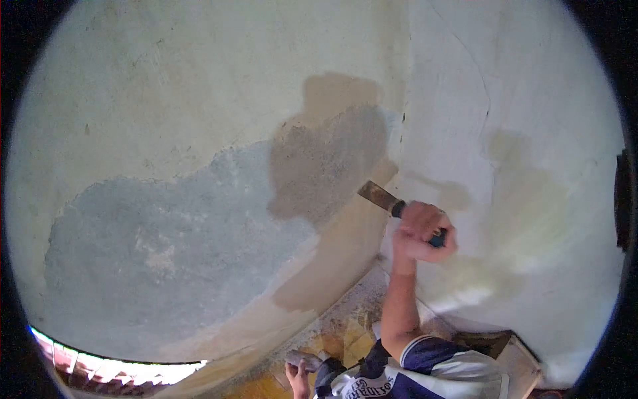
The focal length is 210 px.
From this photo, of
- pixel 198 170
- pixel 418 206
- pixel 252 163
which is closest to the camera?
pixel 198 170

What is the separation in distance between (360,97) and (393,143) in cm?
22.7

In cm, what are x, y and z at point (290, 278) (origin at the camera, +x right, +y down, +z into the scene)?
(-8.1, 22.3, 55.3)

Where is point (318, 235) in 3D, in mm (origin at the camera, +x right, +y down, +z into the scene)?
(-1, 84, 502)

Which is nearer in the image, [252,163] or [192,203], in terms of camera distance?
[192,203]

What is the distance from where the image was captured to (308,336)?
127.5cm

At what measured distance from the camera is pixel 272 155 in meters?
0.26

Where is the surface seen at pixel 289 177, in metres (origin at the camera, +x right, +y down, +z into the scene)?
(-0.045, -0.035, 0.309)

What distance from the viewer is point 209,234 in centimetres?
25.6

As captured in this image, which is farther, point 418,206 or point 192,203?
point 418,206

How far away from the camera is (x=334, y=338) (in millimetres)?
1273

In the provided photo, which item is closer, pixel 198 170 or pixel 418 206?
pixel 198 170

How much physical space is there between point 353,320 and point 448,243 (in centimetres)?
137.5

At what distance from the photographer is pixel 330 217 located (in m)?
0.48

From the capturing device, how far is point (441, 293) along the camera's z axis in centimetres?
88.4

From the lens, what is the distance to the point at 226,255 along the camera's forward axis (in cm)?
30.9

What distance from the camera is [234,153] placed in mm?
219

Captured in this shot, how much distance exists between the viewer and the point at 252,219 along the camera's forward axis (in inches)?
12.08

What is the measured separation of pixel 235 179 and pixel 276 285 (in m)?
0.38

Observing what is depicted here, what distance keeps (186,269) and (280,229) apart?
186mm

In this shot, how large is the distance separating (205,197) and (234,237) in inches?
3.87

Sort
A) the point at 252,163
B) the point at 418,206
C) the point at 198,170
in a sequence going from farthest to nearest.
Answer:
the point at 418,206 → the point at 252,163 → the point at 198,170

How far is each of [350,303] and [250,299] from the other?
1.13 metres
